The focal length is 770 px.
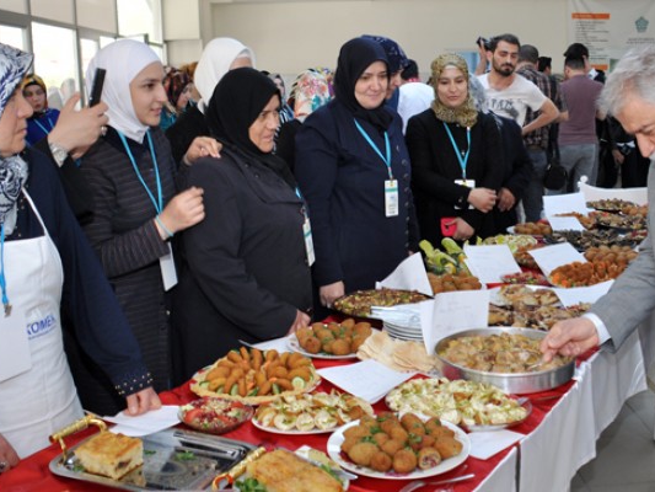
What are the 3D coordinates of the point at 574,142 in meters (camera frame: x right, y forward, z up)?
(2.13, 6.56, 0.90)

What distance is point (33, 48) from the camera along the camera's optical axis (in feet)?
24.1

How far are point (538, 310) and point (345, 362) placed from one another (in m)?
0.67

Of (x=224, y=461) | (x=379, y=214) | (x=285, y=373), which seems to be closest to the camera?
(x=224, y=461)

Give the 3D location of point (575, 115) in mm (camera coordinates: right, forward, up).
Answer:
(2126, 6505, 1121)

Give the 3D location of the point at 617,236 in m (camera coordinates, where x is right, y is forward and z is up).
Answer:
(1.31, 3.43, 0.04)

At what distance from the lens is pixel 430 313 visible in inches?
75.2

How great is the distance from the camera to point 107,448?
134cm

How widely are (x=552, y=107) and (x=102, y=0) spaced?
5.89m

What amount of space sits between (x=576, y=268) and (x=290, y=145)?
1273 mm

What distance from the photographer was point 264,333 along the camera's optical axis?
7.07 feet

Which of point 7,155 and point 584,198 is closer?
point 7,155

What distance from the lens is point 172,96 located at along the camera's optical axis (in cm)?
511

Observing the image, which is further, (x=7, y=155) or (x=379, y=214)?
(x=379, y=214)

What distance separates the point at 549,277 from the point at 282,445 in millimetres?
1550

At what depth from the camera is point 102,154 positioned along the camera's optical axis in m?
2.22

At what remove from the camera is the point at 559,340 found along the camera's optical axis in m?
1.85

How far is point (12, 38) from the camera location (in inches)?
278

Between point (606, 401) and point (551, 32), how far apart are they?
10661 millimetres

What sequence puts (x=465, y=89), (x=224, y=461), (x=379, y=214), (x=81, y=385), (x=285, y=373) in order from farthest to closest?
(x=465, y=89)
(x=379, y=214)
(x=81, y=385)
(x=285, y=373)
(x=224, y=461)

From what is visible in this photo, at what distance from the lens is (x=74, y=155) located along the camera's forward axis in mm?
2168

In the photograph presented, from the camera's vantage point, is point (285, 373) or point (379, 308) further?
point (379, 308)

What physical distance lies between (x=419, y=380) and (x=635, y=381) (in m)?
0.99
